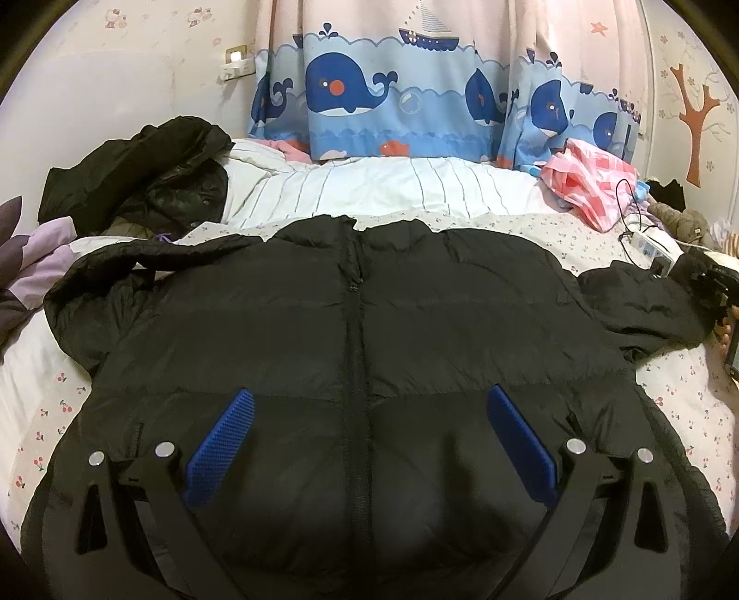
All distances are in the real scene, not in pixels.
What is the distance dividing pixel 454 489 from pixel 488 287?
21.2 cm

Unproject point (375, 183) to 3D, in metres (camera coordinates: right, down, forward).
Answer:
(0.009, -0.298, 0.633)

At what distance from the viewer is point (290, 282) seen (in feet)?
0.911

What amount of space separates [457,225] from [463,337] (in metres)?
0.361

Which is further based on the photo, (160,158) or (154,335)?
(160,158)

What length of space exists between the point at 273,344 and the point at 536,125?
38.86 inches

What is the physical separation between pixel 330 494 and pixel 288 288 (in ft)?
0.643

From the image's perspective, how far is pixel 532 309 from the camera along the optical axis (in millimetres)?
252

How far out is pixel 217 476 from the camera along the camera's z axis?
0.070 m

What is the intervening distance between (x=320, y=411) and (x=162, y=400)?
0.113 meters

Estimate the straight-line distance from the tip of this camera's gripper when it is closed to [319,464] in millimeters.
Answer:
60

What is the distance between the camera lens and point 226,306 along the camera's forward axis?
237 millimetres

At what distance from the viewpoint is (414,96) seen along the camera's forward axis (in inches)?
27.92

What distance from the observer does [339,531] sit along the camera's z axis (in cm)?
10.7

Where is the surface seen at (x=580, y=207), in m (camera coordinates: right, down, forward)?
(0.545, -0.259, 0.554)

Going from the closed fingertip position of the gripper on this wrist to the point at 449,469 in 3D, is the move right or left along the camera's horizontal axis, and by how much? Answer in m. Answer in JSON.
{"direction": "right", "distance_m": 0.044}

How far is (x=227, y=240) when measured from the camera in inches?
12.83

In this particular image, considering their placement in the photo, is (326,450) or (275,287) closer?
(326,450)

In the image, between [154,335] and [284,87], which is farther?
[284,87]

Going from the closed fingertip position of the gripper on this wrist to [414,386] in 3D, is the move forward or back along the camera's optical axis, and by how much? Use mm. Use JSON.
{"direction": "forward", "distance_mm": 59}

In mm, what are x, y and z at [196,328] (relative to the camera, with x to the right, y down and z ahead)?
(-151, 18, 209)

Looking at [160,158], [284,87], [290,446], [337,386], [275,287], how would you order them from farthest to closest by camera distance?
1. [284,87]
2. [160,158]
3. [275,287]
4. [337,386]
5. [290,446]

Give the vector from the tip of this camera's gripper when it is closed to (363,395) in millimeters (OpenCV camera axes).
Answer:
(-5, 25, 54)

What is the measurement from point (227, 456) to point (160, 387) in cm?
12.5

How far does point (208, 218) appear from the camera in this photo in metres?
0.516

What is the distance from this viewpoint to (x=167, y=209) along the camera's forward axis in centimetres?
44.6

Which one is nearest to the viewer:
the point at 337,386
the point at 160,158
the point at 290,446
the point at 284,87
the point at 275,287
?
the point at 290,446
